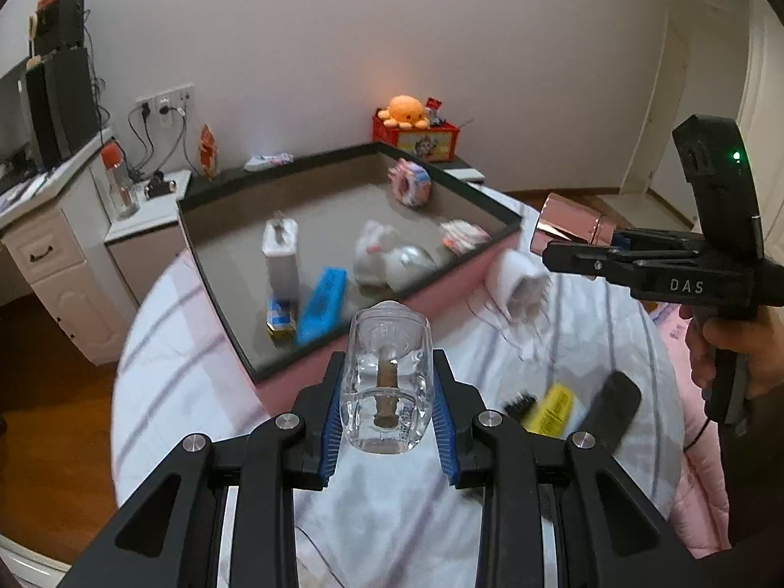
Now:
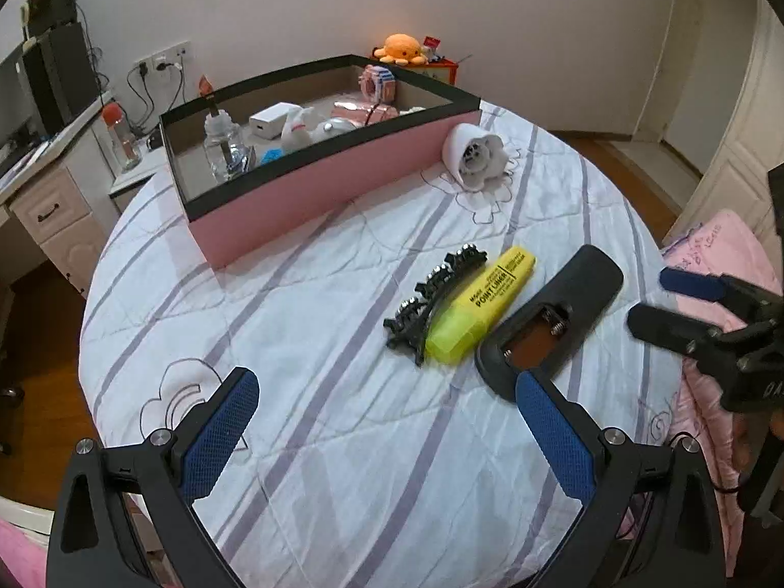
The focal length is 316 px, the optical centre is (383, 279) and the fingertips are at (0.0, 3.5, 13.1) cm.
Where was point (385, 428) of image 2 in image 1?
[465, 560]
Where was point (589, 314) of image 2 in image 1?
[615, 440]
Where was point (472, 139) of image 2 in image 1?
[523, 276]
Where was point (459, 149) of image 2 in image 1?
[508, 282]
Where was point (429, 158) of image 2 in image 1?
[474, 283]
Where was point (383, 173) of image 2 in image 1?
[437, 310]
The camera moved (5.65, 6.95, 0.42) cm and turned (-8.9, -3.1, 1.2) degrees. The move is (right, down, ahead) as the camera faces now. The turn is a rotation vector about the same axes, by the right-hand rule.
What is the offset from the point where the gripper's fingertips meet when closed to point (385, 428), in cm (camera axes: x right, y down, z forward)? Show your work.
Same point in image 1: (465, 560)
Lens distortion: too large to triangulate
Depth ~ 13.8 cm
Right of the camera ~ 0.1 cm
Down from the camera ~ 7.1 cm
From the fingertips = (right, down, depth) - fingertips = (0.1, 7.1, 13.8) - (0.0, 3.5, 13.1) = (0.1, 3.6, 0.7) cm
Would closing now pinch that exact spot? no
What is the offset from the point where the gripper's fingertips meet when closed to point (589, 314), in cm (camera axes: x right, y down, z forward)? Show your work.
Same point in image 1: (615, 440)
Lens distortion: too large to triangulate
Depth ~ 16.7 cm
Right of the camera ~ 12.9 cm
Down from the camera ~ 2.2 cm
From the fingertips = (right, down, depth) - fingertips = (12.9, 2.2, 16.7) - (0.0, 3.5, 13.1) = (12.9, -1.3, 3.6) cm
Would closing now pinch that exact spot? no
